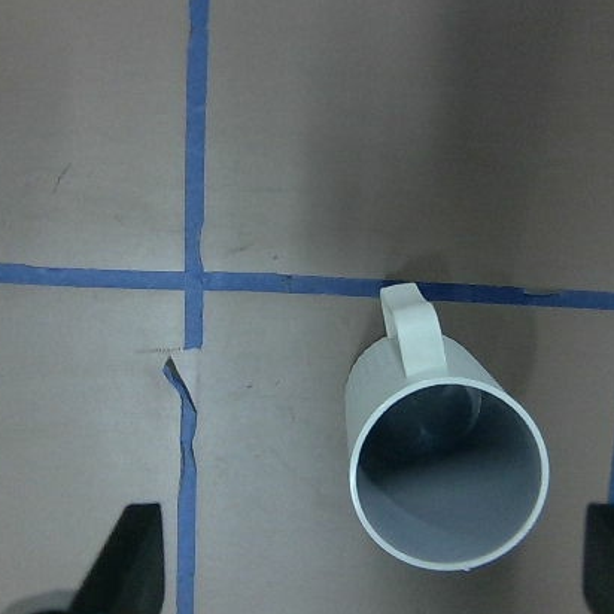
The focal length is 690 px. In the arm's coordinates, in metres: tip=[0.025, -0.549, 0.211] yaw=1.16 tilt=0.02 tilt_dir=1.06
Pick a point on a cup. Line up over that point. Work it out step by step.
Cup: at (449, 464)
Where the gripper would land: (335, 333)
Error right in the picture ~ 0.059 m
Error up in the picture ~ -0.069 m
Picture right, in the arm's axes = (cos(yaw), sin(yaw)) = (cos(1.16), sin(1.16)) = (0.399, 0.917)
Picture up, in the arm's axes = (-sin(yaw), cos(yaw)) = (-0.917, 0.399)
Move = error right * picture right + error up * picture up = 0.059 * (0.399, 0.917) + (-0.069) * (-0.917, 0.399) = (0.087, 0.027) m
Target = tip + move = (0.025, -0.549) + (0.087, 0.027) = (0.112, -0.522) m
Distance to move = sqrt(0.087**2 + 0.027**2) = 0.091 m
Lined up to begin with (within 0.02 m)? 0.091 >= 0.02, so no
